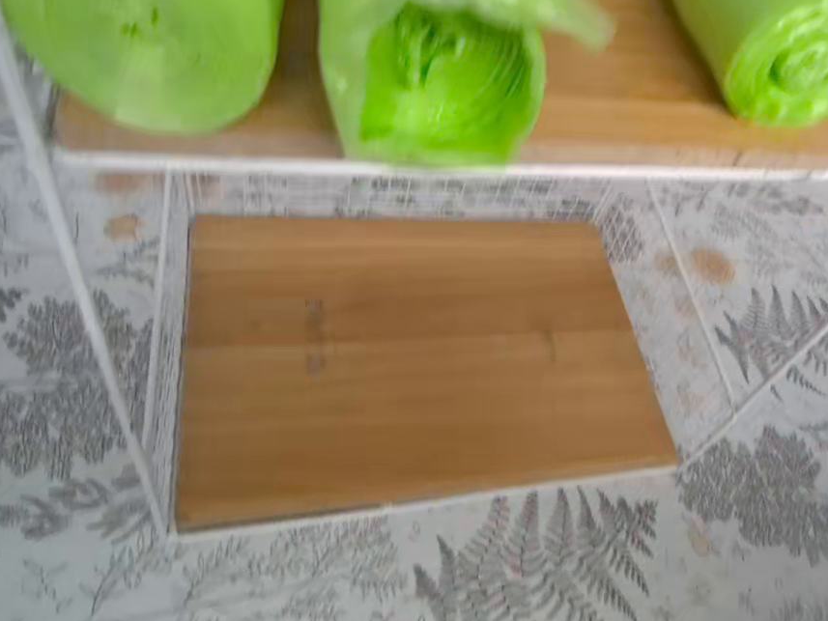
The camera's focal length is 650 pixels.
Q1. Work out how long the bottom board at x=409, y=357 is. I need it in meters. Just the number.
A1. 0.284

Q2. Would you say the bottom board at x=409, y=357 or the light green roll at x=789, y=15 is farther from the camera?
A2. bottom board

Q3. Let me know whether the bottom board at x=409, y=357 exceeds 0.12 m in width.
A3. Yes.

